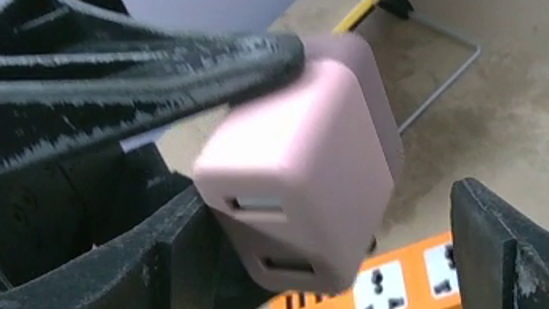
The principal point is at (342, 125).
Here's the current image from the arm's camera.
Q: how far is the orange power strip from the camera along each axis (x right, y down, z forward)? give three numbers in inches.
A: 1.4, 4.2, 14.7
Q: Where is the pink adapter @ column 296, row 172 located with respect to the camera? Answer as x, y, z in inches, with axes x right, y down, z forward.
A: -0.3, 0.3, 4.5
